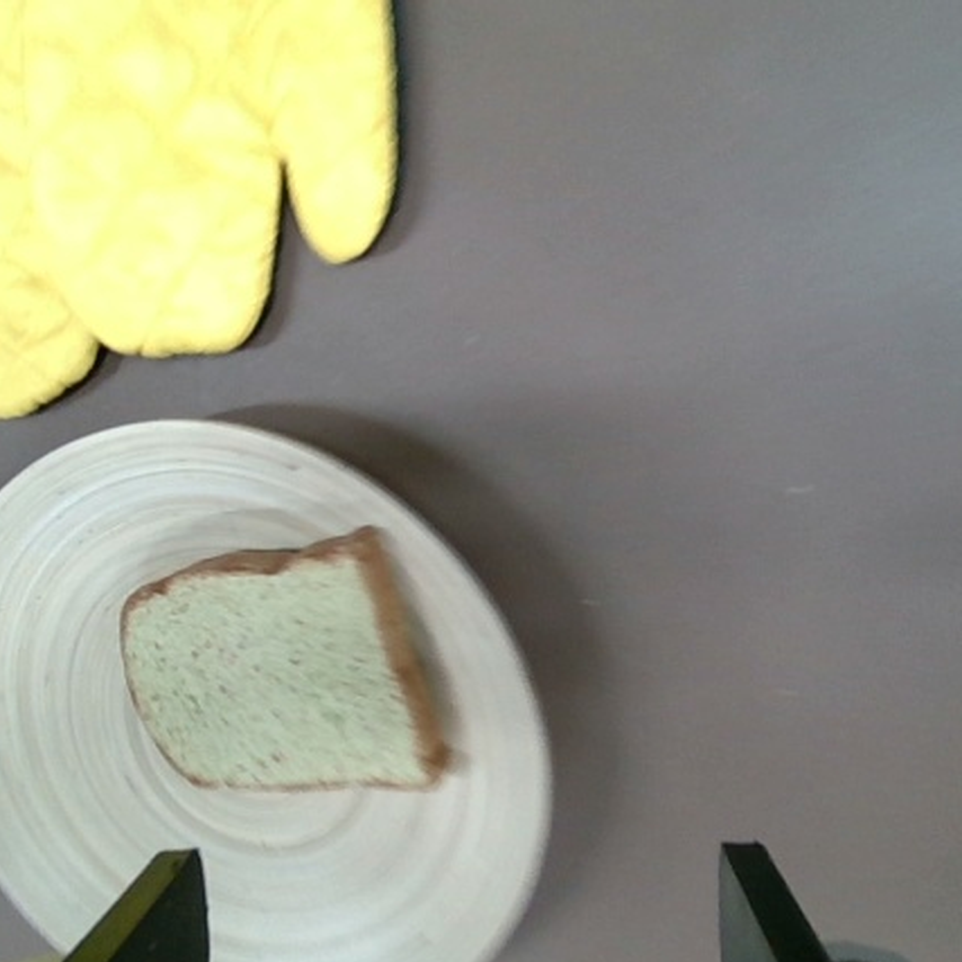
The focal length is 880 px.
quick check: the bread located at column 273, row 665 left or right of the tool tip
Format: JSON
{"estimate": "left"}
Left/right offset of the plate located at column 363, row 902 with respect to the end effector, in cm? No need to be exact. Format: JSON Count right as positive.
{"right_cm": -6}
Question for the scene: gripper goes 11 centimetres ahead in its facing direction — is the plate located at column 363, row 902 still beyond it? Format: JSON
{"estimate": true}
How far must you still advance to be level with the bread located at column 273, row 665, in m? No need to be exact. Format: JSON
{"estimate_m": 0.21}
